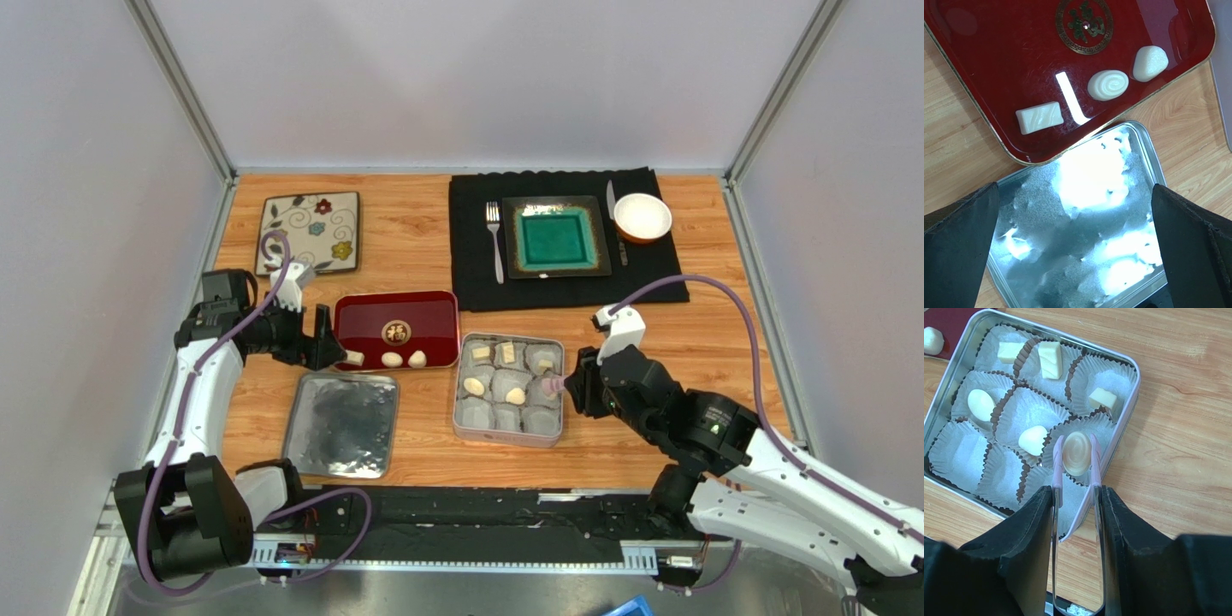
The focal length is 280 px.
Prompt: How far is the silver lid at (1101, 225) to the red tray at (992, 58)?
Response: 7.2 in

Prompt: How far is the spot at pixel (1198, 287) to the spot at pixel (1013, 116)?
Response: 7.4 in

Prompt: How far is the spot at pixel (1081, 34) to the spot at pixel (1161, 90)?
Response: 3.5 in

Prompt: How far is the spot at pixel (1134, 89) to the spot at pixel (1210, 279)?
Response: 8.4 in

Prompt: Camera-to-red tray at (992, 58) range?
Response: 8.8 in

